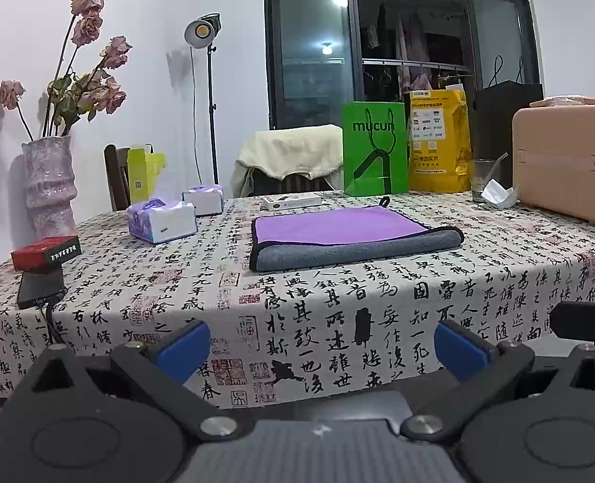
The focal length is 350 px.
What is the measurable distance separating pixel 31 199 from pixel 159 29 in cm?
144.9

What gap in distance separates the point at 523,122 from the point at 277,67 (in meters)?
1.958

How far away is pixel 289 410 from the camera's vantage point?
36.0cm

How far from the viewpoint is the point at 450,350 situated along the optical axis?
12.0 cm

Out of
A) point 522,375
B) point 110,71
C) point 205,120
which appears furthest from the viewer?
point 205,120

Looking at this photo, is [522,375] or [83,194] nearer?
[522,375]

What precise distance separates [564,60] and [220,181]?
3155mm

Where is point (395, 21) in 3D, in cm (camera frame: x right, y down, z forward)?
(100.0, -234.1, 312.0)

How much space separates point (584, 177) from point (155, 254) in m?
0.791

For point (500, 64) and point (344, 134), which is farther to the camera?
point (500, 64)

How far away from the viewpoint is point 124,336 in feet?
1.120

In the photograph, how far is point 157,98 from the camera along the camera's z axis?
1633 mm

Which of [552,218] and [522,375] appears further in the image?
[552,218]

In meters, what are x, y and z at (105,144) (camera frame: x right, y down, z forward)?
(-0.692, -0.341, 1.092)

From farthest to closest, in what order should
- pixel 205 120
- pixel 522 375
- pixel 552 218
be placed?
pixel 205 120 > pixel 552 218 > pixel 522 375

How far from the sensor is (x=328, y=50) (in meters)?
2.263

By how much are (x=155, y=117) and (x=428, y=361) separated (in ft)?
5.536

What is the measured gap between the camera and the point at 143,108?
1.449m

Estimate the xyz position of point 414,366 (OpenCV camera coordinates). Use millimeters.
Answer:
(130, 143, 368)

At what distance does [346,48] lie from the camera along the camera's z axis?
7.420 feet

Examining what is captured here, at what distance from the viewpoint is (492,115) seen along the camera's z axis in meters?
0.849

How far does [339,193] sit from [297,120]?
5.042 feet

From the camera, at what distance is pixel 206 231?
2.214 ft
